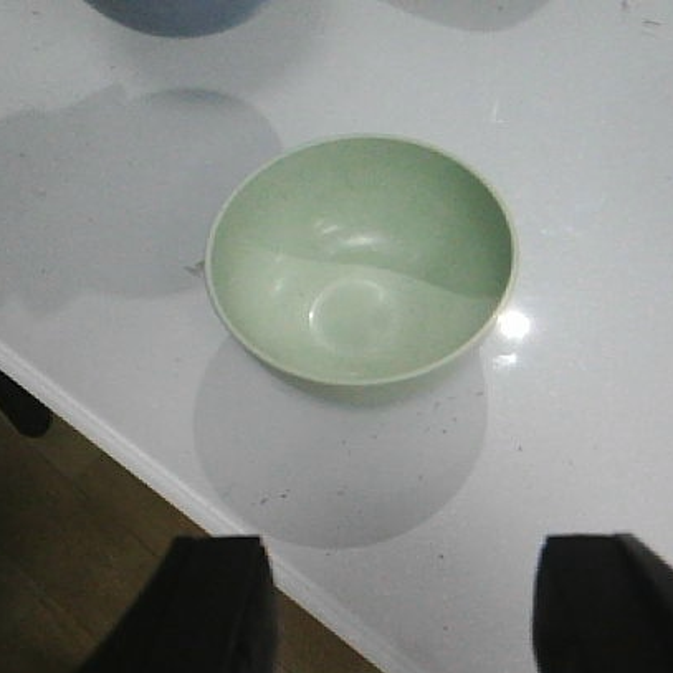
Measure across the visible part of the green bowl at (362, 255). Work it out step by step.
Actual size ≈ 12.8 cm
Opposite edges: (205, 261), (513, 261)
Size in pixels = 513 − 205 = 308 px
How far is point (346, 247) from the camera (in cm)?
40.2
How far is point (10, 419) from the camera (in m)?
1.158
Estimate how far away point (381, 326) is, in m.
0.387
